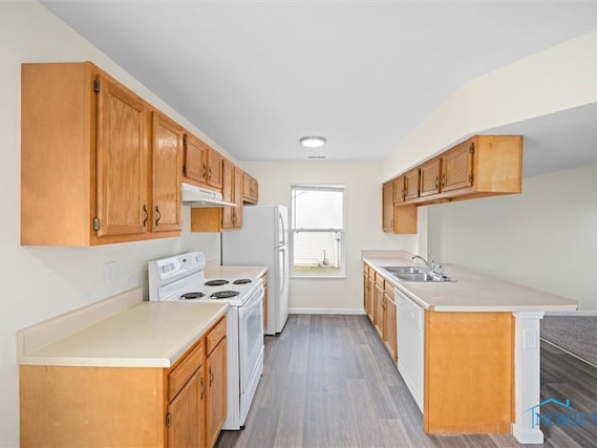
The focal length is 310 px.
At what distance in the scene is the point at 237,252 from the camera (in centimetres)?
408

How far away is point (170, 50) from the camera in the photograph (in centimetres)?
180

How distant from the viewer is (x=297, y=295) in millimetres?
5002

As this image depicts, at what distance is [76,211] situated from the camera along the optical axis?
4.32ft

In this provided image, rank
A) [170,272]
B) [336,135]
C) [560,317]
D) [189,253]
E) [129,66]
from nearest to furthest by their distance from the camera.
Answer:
[129,66]
[170,272]
[189,253]
[336,135]
[560,317]

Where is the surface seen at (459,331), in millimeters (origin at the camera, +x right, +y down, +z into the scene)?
(1138, 759, 2188)

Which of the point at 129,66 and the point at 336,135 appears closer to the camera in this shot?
the point at 129,66

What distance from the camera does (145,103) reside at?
1.72 m

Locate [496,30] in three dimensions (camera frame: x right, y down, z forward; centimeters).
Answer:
(100, -97, 156)

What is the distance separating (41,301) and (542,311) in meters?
2.87

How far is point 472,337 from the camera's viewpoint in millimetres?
2181

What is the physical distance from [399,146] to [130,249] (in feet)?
10.3

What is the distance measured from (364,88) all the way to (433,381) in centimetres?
215

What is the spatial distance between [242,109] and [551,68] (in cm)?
215

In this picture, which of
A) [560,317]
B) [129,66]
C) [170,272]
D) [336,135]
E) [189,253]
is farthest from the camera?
[560,317]

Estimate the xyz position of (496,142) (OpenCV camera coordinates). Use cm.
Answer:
(139, -57, 216)

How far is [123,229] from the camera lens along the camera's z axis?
58.9 inches

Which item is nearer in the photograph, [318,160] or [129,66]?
[129,66]

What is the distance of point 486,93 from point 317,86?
1.12m

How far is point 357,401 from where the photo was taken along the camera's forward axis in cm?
259

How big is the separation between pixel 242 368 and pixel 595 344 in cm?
425

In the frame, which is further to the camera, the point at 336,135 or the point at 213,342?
the point at 336,135

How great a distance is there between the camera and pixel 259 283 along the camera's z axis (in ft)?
9.50
